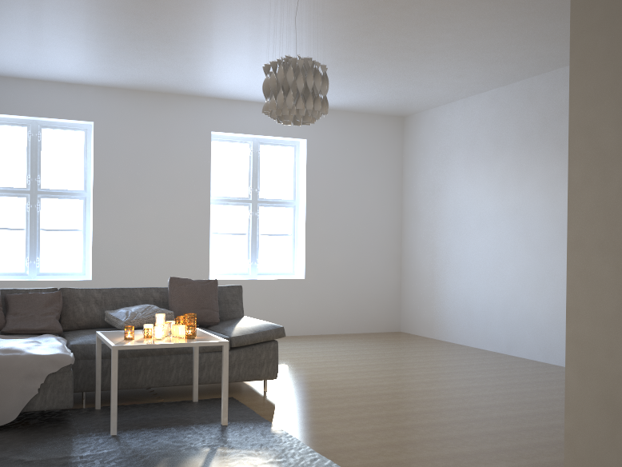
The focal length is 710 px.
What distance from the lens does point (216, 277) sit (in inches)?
332

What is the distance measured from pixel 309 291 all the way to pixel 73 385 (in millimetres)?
4718

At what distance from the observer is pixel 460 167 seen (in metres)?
8.10

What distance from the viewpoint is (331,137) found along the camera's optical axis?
885cm

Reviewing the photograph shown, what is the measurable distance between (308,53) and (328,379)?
2.84 meters

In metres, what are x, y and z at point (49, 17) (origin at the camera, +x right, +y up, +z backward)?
(-1.99, 1.64, -5.43)

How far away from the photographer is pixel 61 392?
415cm

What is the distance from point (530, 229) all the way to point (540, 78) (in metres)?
1.47

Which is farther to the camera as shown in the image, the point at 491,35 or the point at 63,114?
the point at 63,114

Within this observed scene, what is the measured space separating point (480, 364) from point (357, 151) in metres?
3.42

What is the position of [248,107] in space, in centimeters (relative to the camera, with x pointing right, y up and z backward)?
(-74, 149, -841)

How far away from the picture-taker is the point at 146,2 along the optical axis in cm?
506

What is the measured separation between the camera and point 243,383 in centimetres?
552

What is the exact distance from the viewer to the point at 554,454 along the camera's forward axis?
12.1 ft

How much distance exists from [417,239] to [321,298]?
4.64 ft

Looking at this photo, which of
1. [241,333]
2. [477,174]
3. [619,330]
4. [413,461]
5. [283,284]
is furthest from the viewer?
[283,284]

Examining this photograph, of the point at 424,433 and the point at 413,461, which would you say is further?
the point at 424,433

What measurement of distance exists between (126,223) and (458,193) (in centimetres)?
375

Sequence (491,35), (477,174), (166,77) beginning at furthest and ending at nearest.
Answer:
(477,174) > (166,77) > (491,35)

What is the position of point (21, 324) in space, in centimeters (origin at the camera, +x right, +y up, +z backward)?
(-206, -64, -502)

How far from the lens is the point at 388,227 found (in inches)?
360

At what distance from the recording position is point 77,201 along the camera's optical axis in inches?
309

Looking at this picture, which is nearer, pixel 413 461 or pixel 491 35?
pixel 413 461
